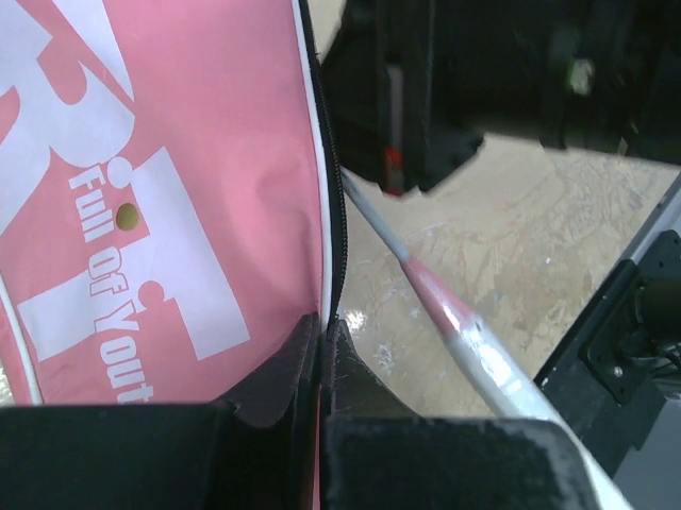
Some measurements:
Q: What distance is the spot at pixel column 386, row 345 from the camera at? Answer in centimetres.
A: 31.8
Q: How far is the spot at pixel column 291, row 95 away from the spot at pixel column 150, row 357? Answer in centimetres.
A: 11.3
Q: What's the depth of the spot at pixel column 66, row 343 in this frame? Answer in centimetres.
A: 17.4
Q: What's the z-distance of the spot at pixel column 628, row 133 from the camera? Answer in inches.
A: 4.4
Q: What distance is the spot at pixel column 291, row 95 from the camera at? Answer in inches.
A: 6.1
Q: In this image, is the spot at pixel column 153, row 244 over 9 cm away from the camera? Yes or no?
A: Yes
